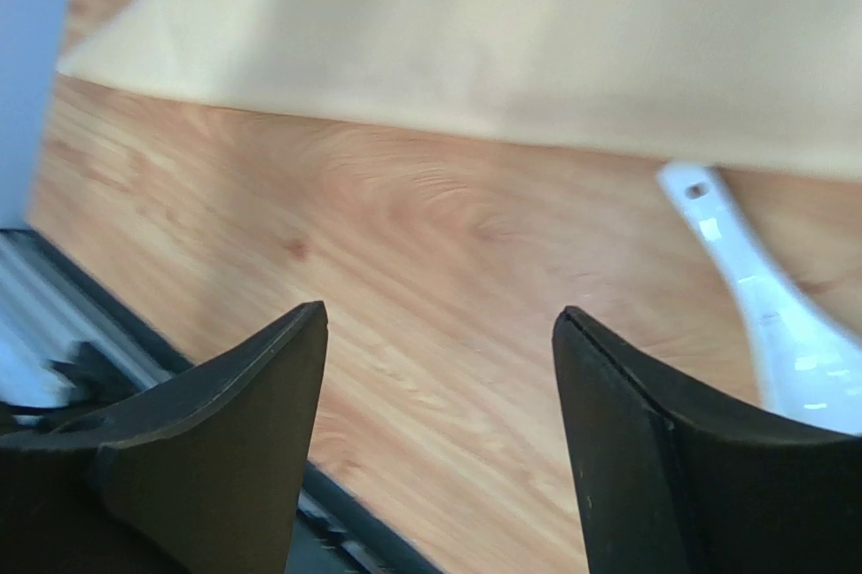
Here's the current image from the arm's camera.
do i go right to grab the white spoon? (yes/no) Answer: yes
How much farther forward along the gripper's pointing direction is the white spoon than the fingertips? Answer: 0.011 metres
